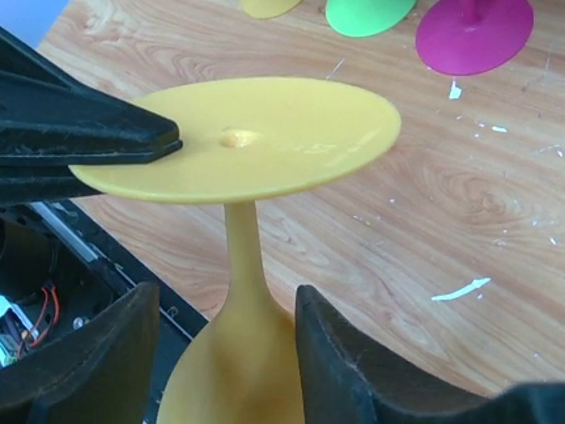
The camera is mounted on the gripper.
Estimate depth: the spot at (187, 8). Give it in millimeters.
That's 506mm.
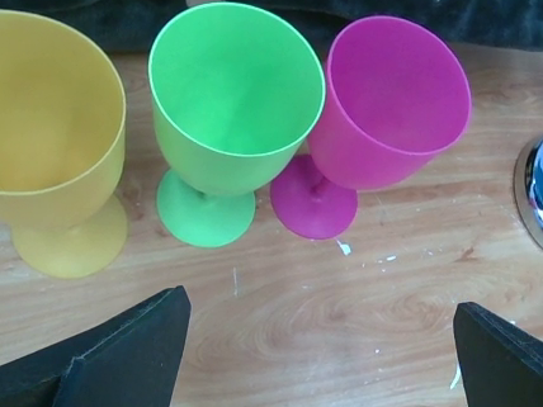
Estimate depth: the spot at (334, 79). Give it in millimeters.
That's 287mm.
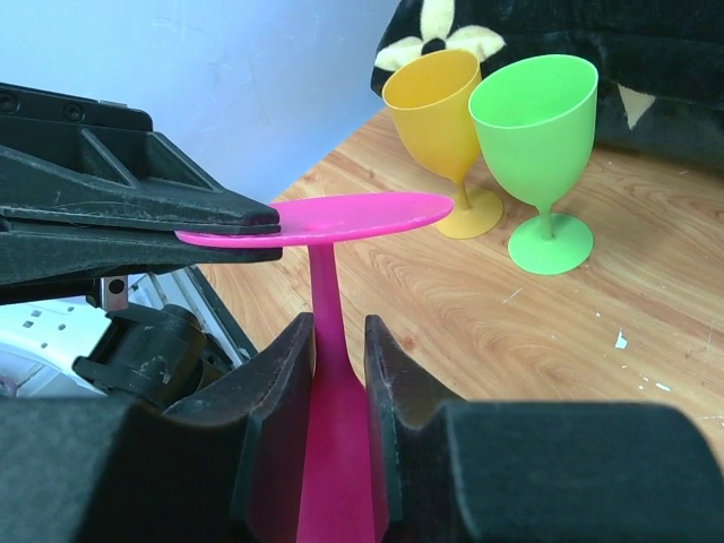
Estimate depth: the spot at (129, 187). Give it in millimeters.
That's 115mm.
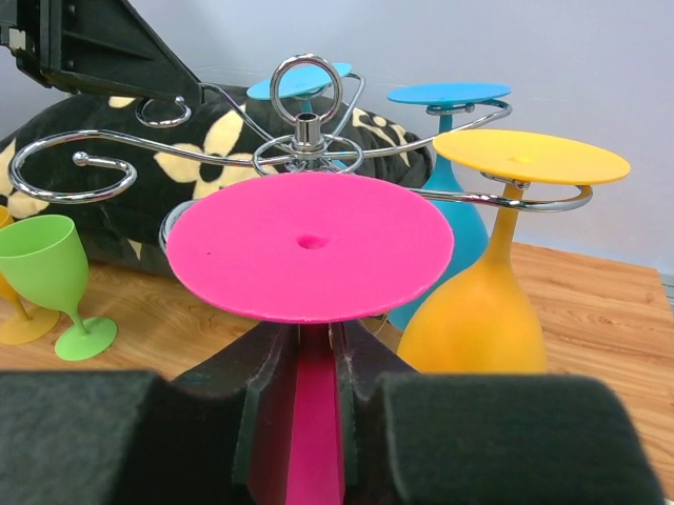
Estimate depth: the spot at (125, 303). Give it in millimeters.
That's 592mm.
